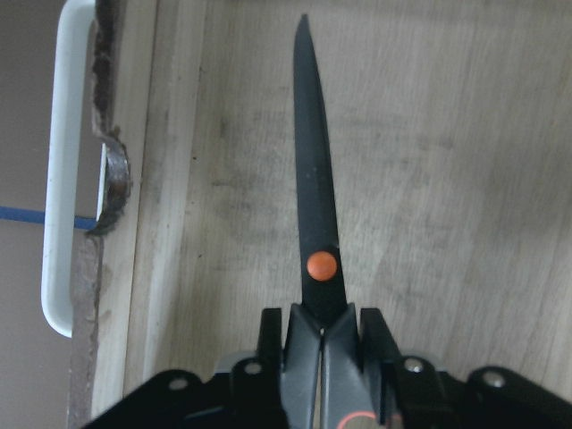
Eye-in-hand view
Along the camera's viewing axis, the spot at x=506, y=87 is 8.0 in out.
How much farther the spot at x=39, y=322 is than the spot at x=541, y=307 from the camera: 4.5 in.
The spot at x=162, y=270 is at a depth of 8.1 in.
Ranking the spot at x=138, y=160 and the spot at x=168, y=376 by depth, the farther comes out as the spot at x=138, y=160.
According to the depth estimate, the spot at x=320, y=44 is 8.2 in from the camera.
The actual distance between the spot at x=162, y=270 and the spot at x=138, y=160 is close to 2.2 in.
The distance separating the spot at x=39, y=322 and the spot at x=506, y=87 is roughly 14.4 in.
